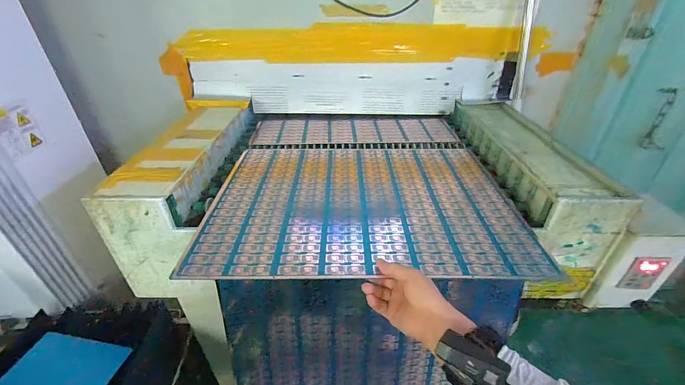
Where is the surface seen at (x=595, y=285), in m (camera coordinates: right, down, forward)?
(0.546, 0.201, 0.664)

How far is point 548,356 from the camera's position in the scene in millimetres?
798

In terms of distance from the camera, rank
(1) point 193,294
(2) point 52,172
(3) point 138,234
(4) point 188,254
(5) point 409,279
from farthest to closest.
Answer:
(2) point 52,172, (1) point 193,294, (3) point 138,234, (4) point 188,254, (5) point 409,279

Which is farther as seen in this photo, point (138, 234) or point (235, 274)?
point (138, 234)

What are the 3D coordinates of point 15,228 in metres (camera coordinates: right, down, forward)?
(-0.752, 0.083, 0.706)

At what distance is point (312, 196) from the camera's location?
653 mm

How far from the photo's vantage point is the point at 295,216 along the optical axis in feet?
1.950

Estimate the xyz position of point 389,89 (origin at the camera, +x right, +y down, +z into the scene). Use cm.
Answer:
(16.1, -35.7, 106.3)

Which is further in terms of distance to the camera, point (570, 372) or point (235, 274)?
point (570, 372)

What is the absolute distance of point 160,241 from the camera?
596 millimetres

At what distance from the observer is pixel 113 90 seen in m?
1.061

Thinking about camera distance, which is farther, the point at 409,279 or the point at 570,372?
the point at 570,372

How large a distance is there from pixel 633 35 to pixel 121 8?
1755mm

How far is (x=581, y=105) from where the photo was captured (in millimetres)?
1431

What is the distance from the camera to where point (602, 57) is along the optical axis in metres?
1.209

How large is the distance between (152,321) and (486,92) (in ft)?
3.951

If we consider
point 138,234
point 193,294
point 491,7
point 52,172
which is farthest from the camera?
point 491,7

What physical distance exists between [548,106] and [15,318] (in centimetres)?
194.3

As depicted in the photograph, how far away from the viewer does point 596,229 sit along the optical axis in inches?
22.89

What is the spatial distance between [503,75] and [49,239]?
142.9cm

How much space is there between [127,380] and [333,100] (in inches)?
37.33

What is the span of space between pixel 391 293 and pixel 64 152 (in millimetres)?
954

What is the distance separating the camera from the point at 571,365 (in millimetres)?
771
